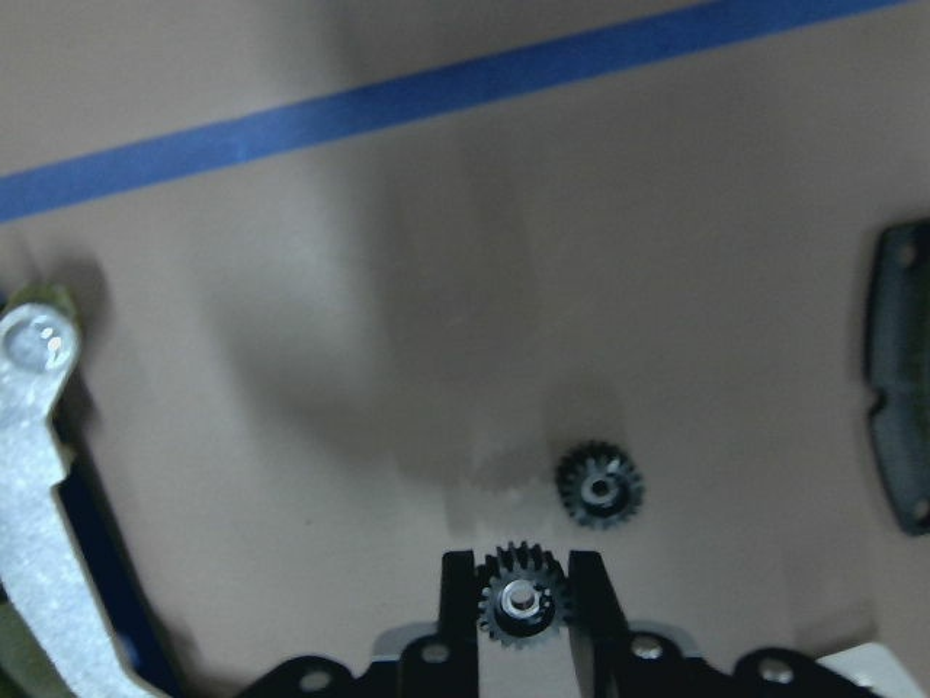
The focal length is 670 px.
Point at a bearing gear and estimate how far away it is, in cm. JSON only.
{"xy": [526, 605], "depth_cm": 15.4}
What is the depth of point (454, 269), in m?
0.163
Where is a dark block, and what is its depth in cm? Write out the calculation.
Location: (901, 394)
Opposite edges: (896, 224), (896, 518)
Apparent size = 518 - 224 = 294 px
Actual size ≈ 8.2 cm
Depth = focal length × actual size / apparent size = 670 × 8.2 / 294 = 18.7 cm
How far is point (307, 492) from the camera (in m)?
0.176
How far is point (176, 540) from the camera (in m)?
0.177
